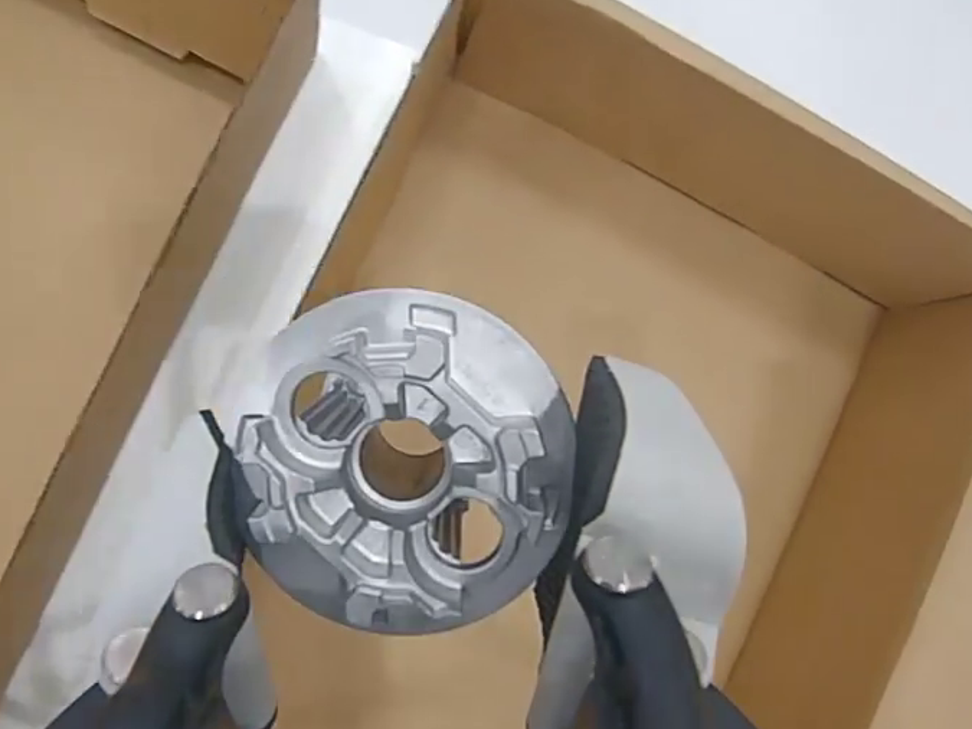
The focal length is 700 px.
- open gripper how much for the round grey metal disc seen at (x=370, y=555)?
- 5.4 centimeters
